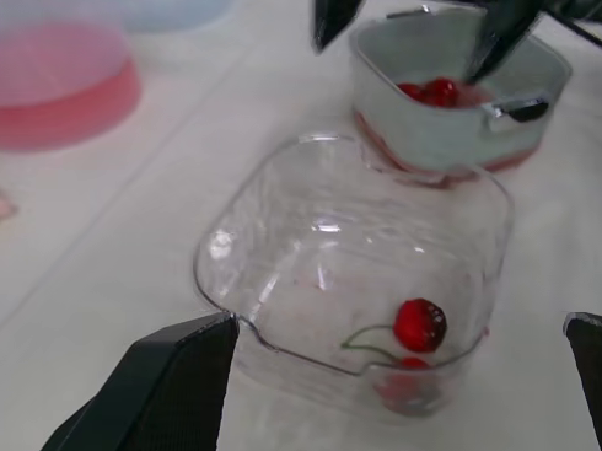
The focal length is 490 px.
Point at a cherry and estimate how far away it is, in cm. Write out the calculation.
Pixel: (422, 323)
Endpoints: (408, 349), (432, 302)
Span in the image = √((432 − 408)² + (349 − 302)²) = 53 px
Physical span ≈ 3.1 cm
Depth = focal length × physical span ÷ span in the image = 490 × 3.1 ÷ 53 = 28.7 cm
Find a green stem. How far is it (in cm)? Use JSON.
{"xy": [370, 328], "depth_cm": 30.2}
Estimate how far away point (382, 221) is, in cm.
35.8
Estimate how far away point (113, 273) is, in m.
0.326
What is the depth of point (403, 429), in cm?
26.1
